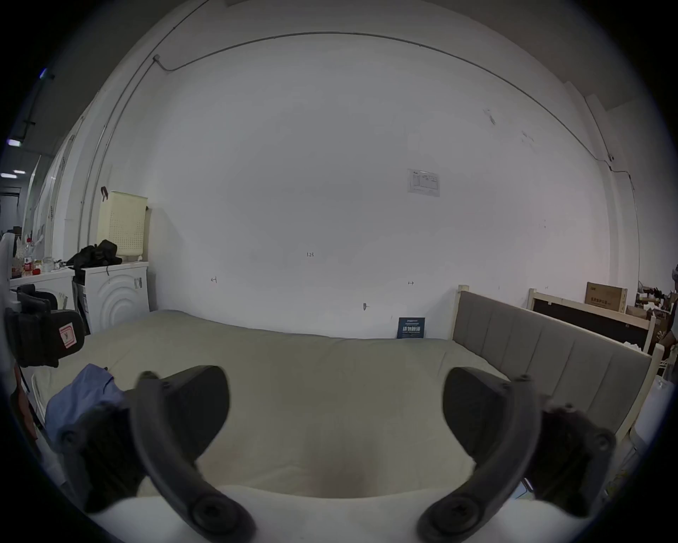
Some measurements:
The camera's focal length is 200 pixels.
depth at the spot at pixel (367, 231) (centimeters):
113.4
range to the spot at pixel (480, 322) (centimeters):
84.0
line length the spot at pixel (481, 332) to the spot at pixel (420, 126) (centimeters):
133.9
